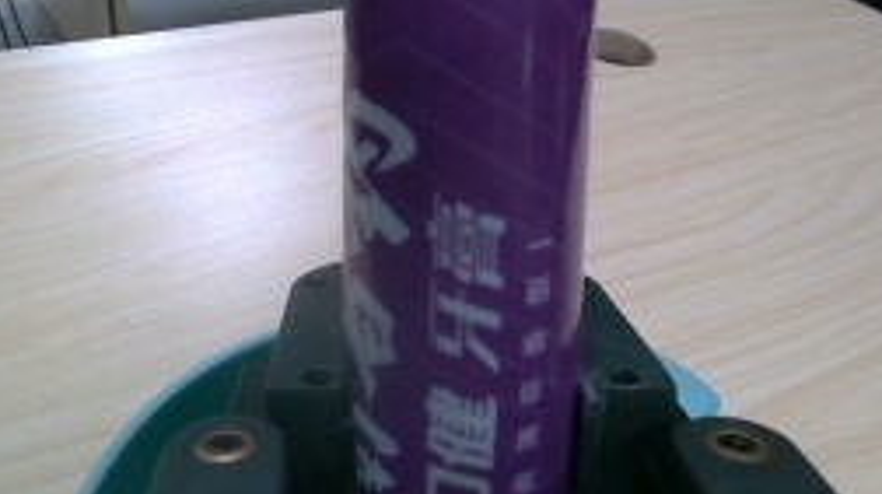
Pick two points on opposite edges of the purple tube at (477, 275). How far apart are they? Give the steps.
True size ≈ 2.2 cm
Endpoints: (346, 274), (577, 277)
Size in the image = √((577 − 346)² + (277 − 274)²) = 231 px
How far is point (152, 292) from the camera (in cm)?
25.4
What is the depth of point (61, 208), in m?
0.279
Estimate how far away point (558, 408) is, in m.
0.074
